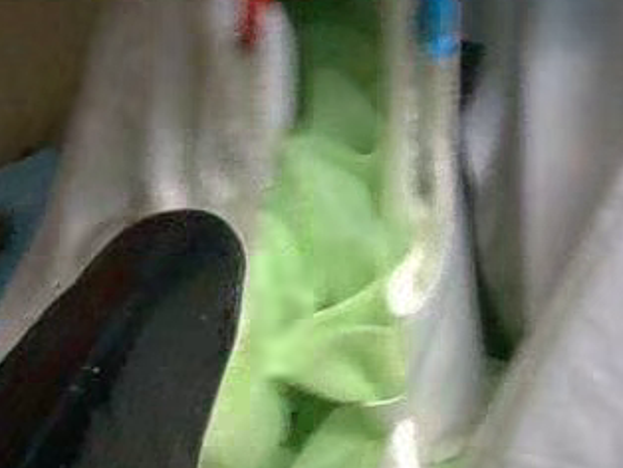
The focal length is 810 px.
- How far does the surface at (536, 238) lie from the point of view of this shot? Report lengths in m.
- Its depth is about 0.263 metres.
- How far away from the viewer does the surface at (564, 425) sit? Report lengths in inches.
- I'd say 8.9 inches.
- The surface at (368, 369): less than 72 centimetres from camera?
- yes
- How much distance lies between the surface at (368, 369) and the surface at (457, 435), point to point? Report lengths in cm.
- About 4.3 centimetres.
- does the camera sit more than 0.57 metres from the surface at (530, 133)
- no
